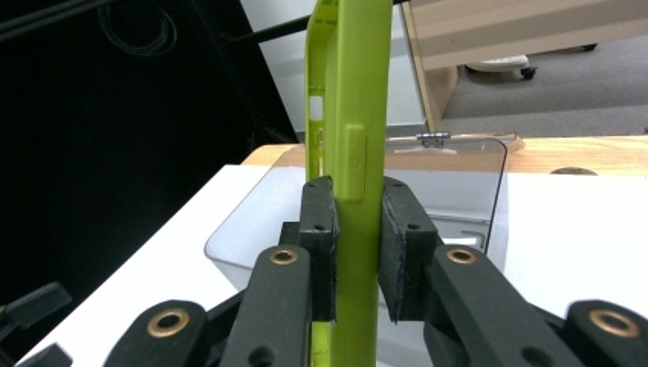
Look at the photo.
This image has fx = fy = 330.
- Say how far point (454,227) is from point (639,130).
A. 2391mm
B. 1300mm
C. 4398mm
- B
- Find the distance between point (454,227) and the camera.
A. 212mm
B. 338mm
- B
- Check whether the distance from the camera to point (185,277) exceeds 600mm.
A. No
B. Yes
- A
- How far is point (69,250) from me, looking through this camera?
A. 572mm
B. 2099mm
C. 1096mm
D. 299mm
- C
- Relative to the camera, is point (34,266) farther off than point (631,124)?
A. Yes
B. No
- B
- Say how much deeper point (639,130) sits than point (430,211).
A. 795mm
B. 564mm
- A
- How far would I have to move to get from point (631,124) to point (185,277) in a straight line?
A. 1537mm
B. 3152mm
- A
